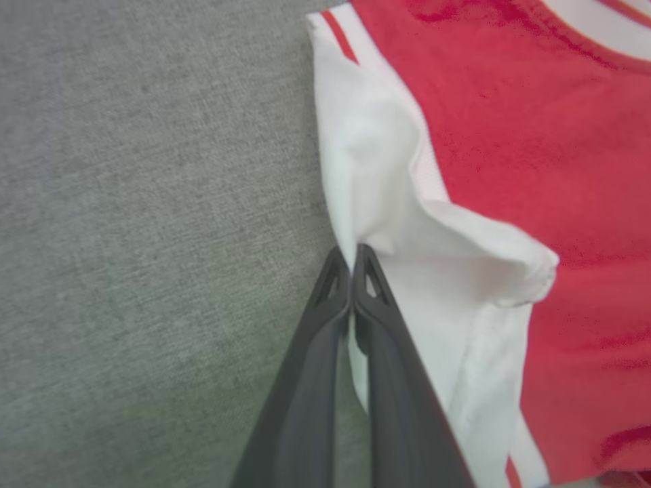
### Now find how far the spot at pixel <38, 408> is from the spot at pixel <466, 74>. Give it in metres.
0.171

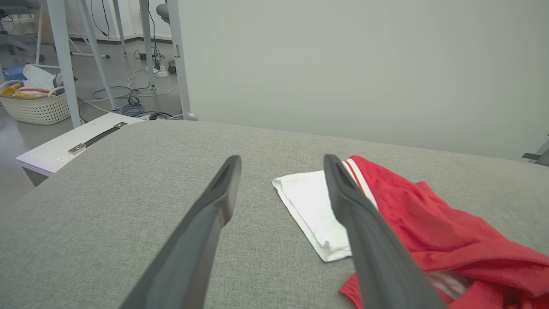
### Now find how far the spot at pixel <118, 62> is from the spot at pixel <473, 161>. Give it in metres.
2.507

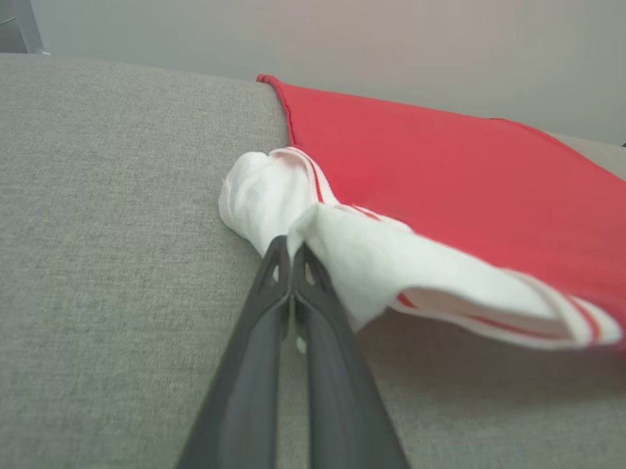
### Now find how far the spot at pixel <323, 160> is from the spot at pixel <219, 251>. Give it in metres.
0.098

